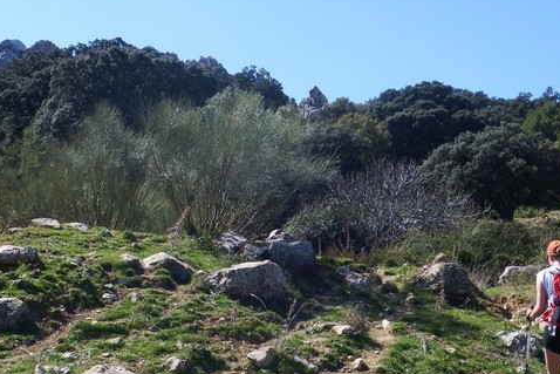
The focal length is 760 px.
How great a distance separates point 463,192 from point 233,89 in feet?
33.1

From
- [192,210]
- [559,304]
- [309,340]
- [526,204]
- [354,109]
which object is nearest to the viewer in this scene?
[559,304]

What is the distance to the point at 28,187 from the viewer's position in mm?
17215

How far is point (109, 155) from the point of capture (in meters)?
17.1

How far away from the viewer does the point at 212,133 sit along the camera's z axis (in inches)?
615

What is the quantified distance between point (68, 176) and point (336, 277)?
25.7 ft

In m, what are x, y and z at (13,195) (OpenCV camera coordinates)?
(-6.08, 0.19, 17.33)

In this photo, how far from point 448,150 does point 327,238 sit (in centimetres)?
1391

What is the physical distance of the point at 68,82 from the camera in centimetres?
3206

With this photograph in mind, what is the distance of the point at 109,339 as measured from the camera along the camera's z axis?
26.4 feet

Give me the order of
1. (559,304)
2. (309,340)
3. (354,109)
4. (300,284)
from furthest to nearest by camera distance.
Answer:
(354,109) > (300,284) > (309,340) > (559,304)

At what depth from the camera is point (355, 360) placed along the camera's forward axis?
27.0ft

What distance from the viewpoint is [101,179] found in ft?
56.3

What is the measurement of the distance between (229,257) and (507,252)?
6890 mm

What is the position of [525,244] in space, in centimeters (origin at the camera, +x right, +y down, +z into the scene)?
(526, 123, 1647)

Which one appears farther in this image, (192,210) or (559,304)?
(192,210)

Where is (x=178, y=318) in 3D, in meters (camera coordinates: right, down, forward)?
(-1.16, 1.50, 8.77)

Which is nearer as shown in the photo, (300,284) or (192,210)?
(300,284)

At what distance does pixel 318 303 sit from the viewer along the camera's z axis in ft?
34.5

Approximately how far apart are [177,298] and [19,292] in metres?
1.89

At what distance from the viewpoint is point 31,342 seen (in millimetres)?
7784

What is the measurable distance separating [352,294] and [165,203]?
22.4ft

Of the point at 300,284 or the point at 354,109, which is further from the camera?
the point at 354,109
